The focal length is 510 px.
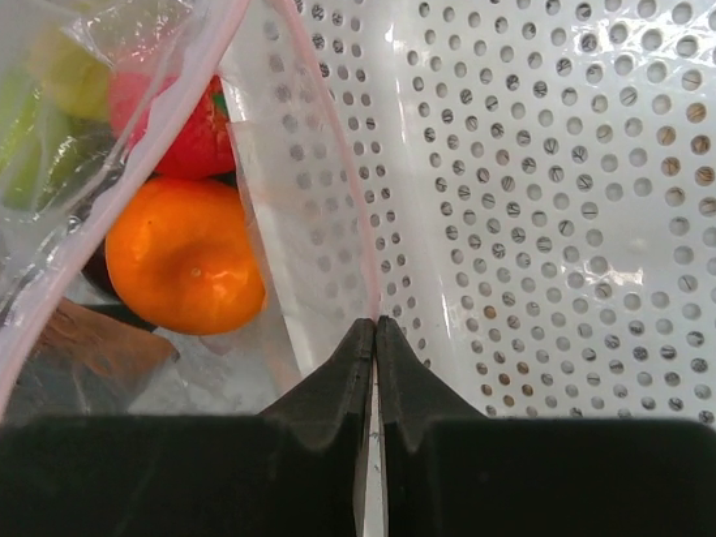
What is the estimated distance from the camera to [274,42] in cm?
19.5

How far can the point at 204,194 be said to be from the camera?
9.54 inches

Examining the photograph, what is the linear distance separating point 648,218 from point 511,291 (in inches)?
2.63

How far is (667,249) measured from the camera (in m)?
0.200

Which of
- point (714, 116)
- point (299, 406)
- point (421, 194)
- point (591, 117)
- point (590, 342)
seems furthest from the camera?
point (421, 194)

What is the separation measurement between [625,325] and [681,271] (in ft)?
0.106

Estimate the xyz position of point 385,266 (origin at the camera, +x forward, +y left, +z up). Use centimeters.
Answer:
(24.6, -1.3, 0.1)

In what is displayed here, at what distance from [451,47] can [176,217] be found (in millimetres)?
146

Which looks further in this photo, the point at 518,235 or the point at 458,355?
the point at 458,355

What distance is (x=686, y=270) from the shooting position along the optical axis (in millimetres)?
198

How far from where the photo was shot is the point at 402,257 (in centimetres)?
25.3

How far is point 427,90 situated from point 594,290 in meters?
0.117

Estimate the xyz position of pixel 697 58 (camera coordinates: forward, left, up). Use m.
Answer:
(0.178, -0.123, 0.076)

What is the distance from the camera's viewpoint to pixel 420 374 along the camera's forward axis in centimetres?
10.0

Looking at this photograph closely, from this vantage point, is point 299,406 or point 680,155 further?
point 680,155

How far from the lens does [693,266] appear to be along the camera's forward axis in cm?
19.7

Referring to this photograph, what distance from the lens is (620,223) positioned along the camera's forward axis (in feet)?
0.678

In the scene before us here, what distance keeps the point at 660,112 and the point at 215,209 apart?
0.633 ft

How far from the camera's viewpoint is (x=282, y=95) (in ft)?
0.653

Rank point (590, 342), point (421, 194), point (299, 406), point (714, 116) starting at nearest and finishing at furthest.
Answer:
point (299, 406)
point (714, 116)
point (590, 342)
point (421, 194)

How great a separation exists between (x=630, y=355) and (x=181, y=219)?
0.210 meters

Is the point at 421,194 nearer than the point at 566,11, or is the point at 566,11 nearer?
the point at 566,11

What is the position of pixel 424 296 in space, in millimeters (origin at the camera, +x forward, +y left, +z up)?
(258, -34, -14)
